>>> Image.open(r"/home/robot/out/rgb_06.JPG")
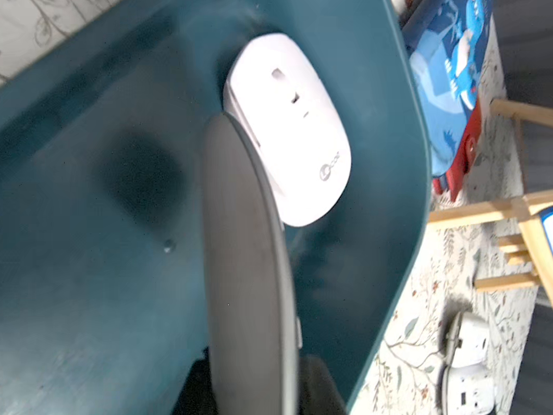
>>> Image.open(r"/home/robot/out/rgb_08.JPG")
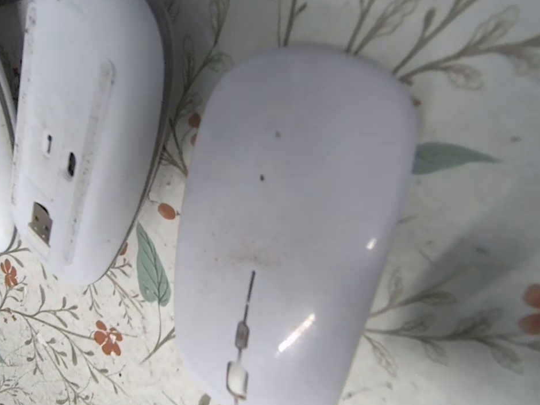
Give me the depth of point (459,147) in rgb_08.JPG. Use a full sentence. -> The scene depth at point (459,147) in rgb_08.JPG is 10 centimeters.
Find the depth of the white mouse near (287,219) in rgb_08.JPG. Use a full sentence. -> The white mouse near (287,219) in rgb_08.JPG has a depth from the camera of 10 centimeters.
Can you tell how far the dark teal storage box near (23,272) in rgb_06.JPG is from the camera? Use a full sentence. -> The z-distance from the camera to the dark teal storage box near (23,272) in rgb_06.JPG is 12 centimeters.
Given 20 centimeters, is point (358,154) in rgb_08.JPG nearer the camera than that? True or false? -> True
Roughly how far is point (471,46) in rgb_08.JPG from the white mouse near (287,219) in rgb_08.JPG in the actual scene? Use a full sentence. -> In the real scene, point (471,46) in rgb_08.JPG and the white mouse near (287,219) in rgb_08.JPG are separated by 5 centimeters, point to point.
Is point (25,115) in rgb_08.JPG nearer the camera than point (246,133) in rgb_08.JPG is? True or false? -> False
